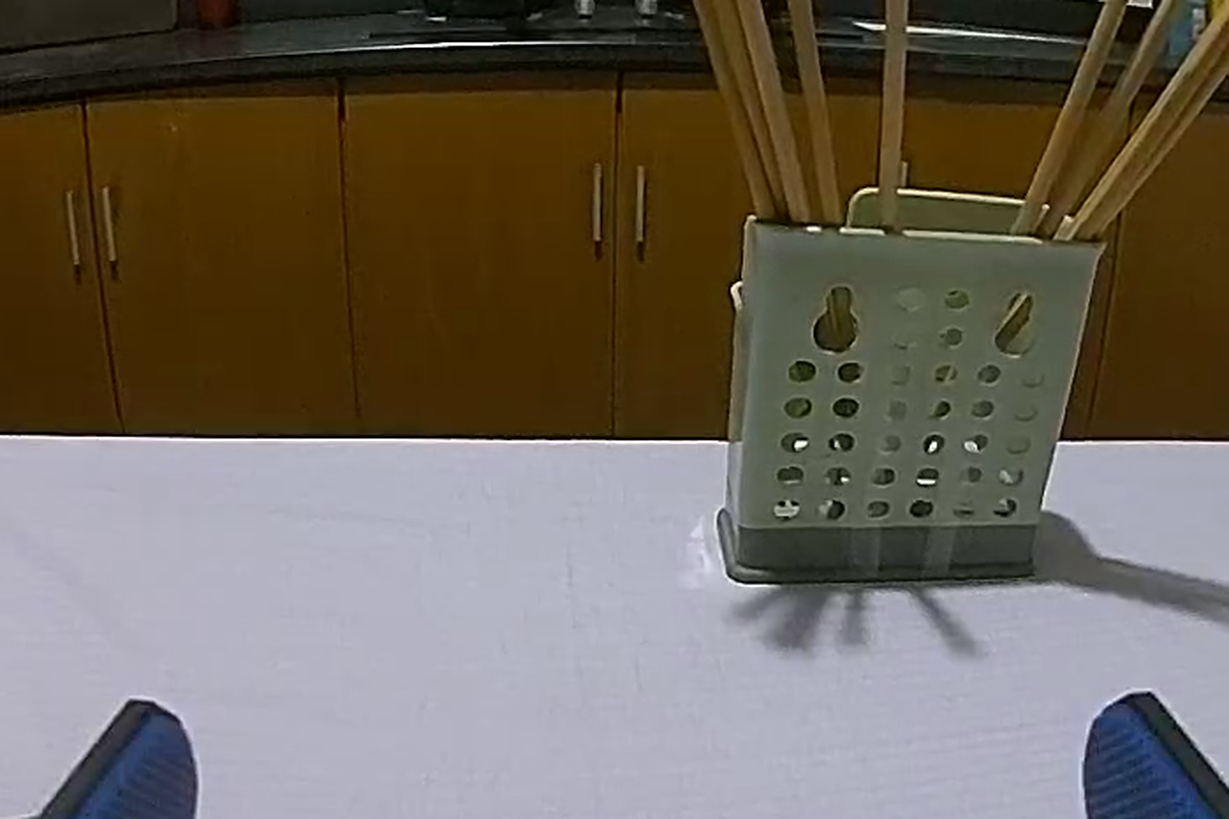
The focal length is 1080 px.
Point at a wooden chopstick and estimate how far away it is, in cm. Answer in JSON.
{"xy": [1045, 189], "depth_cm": 37.3}
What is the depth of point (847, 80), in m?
1.508
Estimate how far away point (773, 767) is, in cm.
33.1
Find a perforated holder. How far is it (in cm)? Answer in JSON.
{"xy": [907, 365], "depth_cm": 40.0}
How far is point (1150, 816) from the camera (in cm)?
9.7
